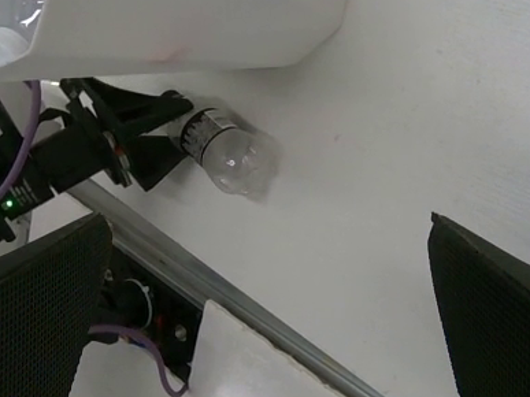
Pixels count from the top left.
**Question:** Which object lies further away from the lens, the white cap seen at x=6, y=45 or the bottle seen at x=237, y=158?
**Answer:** The bottle sits farther back.

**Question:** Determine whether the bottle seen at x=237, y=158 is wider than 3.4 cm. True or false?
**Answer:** true

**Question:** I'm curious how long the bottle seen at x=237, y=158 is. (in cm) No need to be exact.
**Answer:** 11 cm or so.

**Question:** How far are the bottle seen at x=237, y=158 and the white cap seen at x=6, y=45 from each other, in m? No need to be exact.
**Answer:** Approximately 0.25 m.

